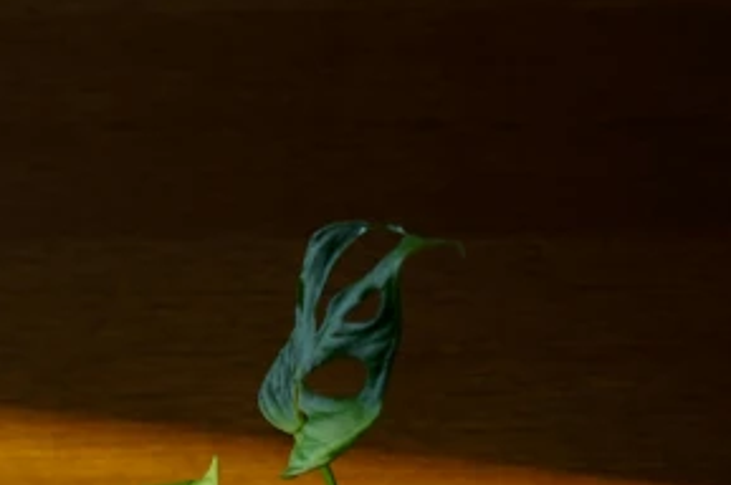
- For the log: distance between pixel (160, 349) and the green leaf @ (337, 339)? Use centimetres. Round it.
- 11cm.
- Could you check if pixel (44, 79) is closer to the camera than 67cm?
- No.
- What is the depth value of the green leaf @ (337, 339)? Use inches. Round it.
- 36in.
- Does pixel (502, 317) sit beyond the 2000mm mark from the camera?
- No.
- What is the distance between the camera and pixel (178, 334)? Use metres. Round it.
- 0.99m.
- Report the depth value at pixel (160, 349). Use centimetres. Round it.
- 99cm.
